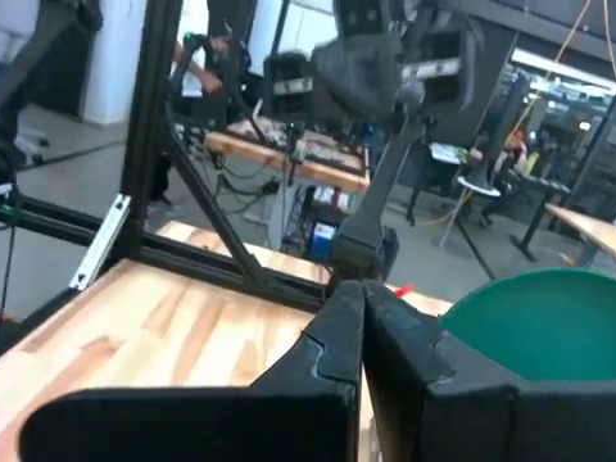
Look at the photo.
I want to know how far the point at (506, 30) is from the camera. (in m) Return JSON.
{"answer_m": 3.763}
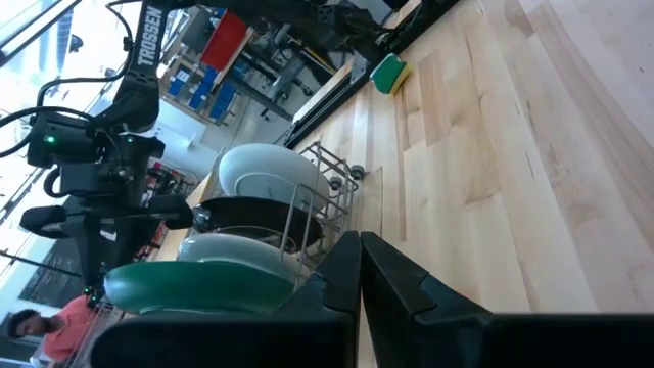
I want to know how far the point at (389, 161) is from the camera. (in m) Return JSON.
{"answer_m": 0.540}
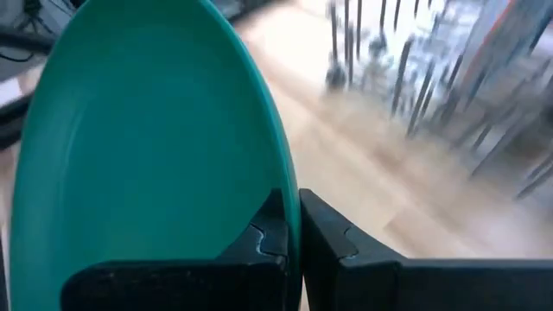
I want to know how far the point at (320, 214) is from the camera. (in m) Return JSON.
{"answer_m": 0.081}
